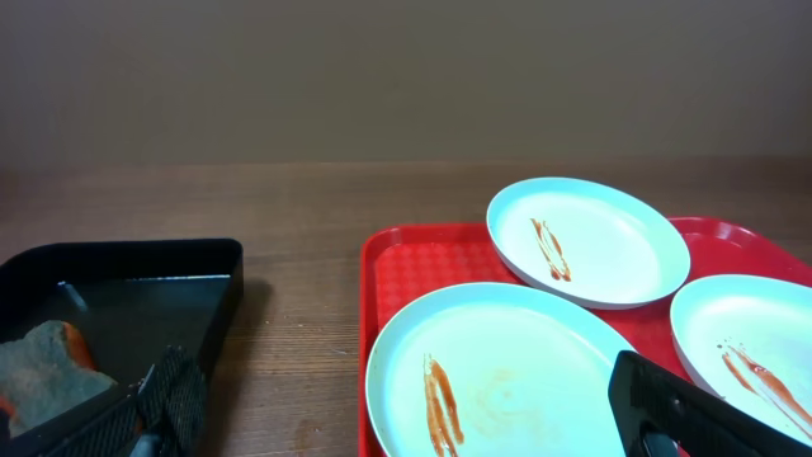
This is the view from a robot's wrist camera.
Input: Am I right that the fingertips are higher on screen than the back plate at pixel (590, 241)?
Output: No.
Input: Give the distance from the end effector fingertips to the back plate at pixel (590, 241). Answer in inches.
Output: 14.4 inches.
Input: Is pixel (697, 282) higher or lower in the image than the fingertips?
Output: Higher.
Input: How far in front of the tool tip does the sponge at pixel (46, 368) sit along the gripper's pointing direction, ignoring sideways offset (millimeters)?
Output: 115 millimeters.
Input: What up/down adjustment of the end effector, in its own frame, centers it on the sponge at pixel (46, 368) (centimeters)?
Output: Down: 11.3 centimeters.
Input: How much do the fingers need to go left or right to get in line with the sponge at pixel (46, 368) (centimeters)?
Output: Left: 21.9 centimeters.
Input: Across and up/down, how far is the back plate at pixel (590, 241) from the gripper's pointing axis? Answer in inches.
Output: Right: 7.2 inches, then down: 4.7 inches.
